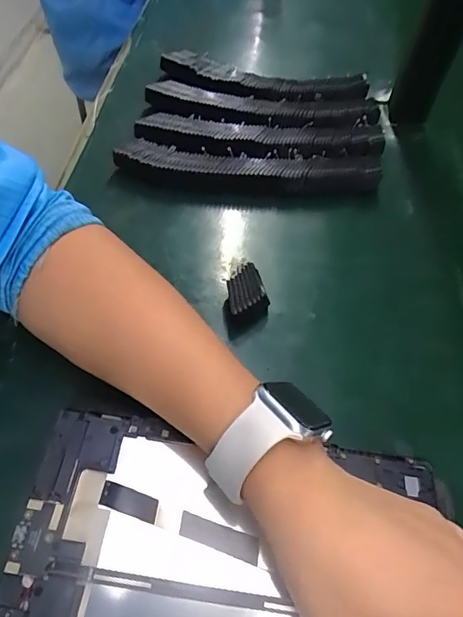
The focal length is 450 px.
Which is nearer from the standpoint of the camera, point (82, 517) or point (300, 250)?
point (82, 517)

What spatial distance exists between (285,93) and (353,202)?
154 mm

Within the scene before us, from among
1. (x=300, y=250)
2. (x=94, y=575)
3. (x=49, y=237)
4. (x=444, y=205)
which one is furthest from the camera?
(x=444, y=205)

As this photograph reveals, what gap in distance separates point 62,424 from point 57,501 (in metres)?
0.047

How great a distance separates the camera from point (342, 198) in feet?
1.555

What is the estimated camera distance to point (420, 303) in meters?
0.386

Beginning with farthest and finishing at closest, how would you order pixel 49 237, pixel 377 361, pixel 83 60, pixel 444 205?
pixel 83 60
pixel 444 205
pixel 377 361
pixel 49 237

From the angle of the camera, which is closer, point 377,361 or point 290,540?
point 290,540

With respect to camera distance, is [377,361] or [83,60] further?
[83,60]

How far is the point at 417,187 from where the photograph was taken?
0.473 meters

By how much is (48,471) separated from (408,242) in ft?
1.206

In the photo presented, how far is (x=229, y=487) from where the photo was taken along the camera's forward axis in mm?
239

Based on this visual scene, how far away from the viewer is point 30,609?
23.2cm

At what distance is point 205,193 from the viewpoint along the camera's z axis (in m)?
0.438

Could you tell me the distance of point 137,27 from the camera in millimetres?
611

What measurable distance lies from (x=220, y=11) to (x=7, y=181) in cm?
56.3

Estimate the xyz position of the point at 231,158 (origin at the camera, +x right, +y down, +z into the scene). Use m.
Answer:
(0.001, -0.152, 0.448)

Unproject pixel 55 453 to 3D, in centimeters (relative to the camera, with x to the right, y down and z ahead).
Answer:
(-10.9, 9.0, 27.7)

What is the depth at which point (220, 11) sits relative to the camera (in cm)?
66.8

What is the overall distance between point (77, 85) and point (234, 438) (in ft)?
3.279

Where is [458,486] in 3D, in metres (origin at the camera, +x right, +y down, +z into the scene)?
(0.153, 0.120, 0.307)

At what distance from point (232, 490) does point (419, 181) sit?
1.261ft

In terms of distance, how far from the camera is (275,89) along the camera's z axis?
51.0cm
